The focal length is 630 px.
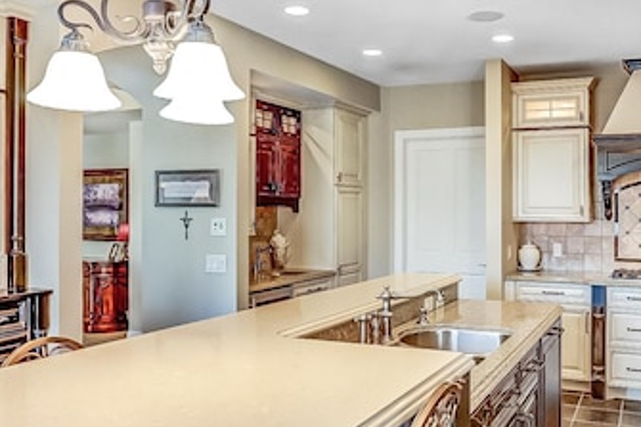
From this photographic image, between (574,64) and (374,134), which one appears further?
(374,134)

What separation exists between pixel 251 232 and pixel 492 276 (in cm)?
196

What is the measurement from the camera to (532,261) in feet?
17.4

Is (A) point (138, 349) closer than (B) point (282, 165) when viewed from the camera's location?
Yes

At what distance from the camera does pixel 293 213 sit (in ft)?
19.2

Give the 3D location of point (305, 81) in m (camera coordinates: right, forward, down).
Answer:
(-0.09, 4.96, -1.01)

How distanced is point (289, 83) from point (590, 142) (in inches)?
96.7

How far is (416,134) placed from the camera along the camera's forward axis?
600 centimetres

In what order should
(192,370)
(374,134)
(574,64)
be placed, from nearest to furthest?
(192,370)
(574,64)
(374,134)

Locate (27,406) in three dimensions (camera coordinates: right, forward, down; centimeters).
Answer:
(-58, 135, 39)

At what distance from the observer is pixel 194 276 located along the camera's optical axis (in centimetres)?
450

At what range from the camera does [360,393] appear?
4.49 ft

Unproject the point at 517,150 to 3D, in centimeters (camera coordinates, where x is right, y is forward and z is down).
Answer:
(167, 519, -53)

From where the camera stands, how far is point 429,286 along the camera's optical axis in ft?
10.8

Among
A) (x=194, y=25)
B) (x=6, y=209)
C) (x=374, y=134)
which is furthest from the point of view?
(x=374, y=134)

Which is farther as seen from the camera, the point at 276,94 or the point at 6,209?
the point at 276,94

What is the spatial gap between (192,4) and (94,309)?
5673 millimetres

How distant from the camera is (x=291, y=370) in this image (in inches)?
63.5

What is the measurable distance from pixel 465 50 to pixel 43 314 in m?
3.29

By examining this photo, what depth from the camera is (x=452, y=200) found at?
587 centimetres

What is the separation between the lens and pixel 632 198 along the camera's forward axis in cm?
506

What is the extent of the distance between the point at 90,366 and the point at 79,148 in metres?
1.85

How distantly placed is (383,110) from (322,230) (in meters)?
1.40
